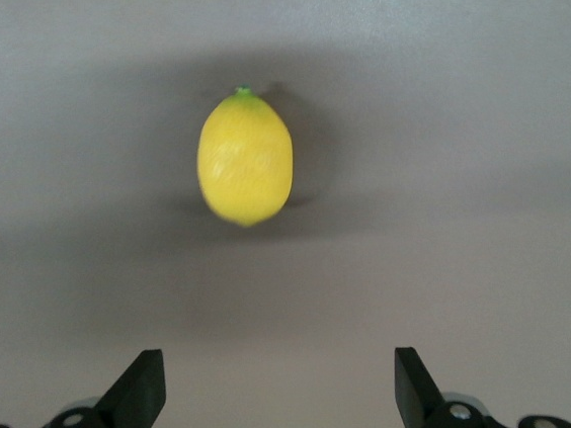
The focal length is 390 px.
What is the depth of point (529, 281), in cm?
34.3
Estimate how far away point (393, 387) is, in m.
0.399
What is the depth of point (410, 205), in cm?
32.0
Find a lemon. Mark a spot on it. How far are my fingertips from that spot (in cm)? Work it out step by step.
Where the fingertips would meet: pixel (280, 353), depth ≈ 16.4 cm
Lemon: pixel (246, 144), depth ≈ 24.6 cm
Ahead = object depth - fingertip depth = 24.6 - 16.4 = 8.2 cm
Right of the fingertips ≈ -2.7 cm
Down from the fingertips ≈ -10.2 cm
Distance = √(ahead² + right² + down²) = √(8.2² + (-2.7)² + (-10.2)²) = 13.4 cm
